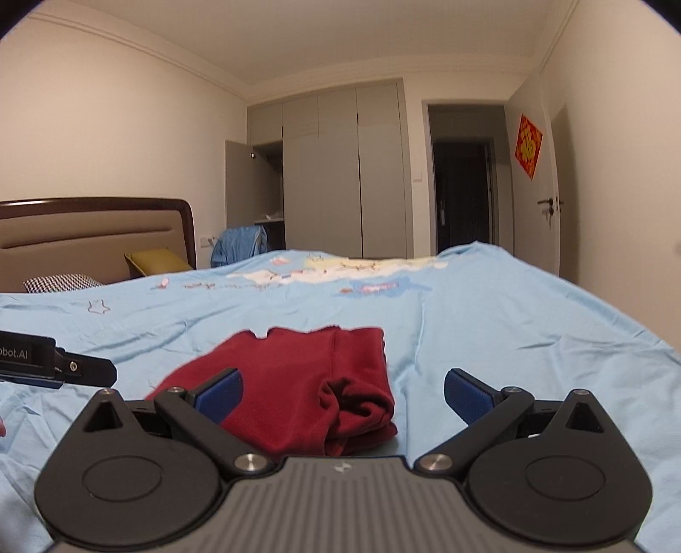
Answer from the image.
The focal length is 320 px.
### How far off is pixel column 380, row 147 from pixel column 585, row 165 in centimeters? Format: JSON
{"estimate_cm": 189}

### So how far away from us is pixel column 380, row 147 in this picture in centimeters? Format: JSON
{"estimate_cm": 281}

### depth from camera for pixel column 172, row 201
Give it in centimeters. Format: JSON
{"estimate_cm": 210}

